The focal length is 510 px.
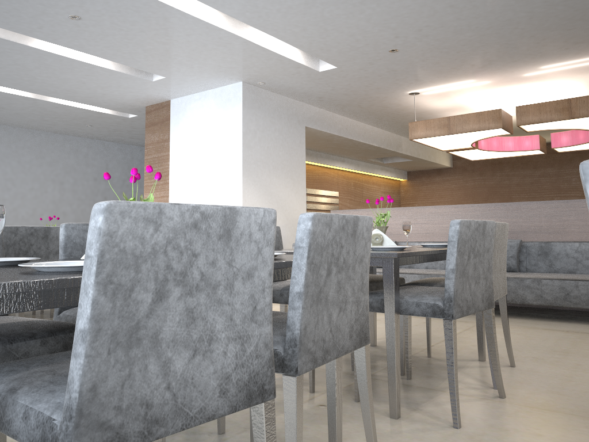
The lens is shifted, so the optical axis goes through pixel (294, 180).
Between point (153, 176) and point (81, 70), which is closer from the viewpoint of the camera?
point (81, 70)

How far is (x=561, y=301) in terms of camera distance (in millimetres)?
3968

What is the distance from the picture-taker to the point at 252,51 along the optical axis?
196 inches

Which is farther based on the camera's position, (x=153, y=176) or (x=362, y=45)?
(x=153, y=176)

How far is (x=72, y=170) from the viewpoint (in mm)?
8989

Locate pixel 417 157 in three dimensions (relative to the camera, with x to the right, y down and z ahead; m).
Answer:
(2.39, -0.45, 9.91)

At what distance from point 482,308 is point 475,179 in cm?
952

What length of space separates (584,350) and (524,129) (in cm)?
343

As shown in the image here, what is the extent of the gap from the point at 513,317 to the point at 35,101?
6213 mm

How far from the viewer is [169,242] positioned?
833 millimetres

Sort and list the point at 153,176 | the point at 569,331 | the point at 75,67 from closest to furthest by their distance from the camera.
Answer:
1. the point at 569,331
2. the point at 75,67
3. the point at 153,176

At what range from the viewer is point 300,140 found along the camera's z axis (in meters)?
6.80

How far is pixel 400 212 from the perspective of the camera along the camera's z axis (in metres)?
5.74

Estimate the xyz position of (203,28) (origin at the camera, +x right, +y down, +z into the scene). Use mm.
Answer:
(-788, -1325, 4423)

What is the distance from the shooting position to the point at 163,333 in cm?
83

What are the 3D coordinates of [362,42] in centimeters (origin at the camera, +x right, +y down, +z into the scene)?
(64, -130, 479)

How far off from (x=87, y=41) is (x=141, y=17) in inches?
32.0

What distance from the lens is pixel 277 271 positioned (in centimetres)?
145

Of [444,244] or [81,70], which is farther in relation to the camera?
[81,70]

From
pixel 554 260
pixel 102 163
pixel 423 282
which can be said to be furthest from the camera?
pixel 102 163

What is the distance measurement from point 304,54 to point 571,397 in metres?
4.09

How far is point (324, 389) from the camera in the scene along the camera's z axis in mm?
2328

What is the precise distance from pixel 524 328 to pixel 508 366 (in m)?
1.22
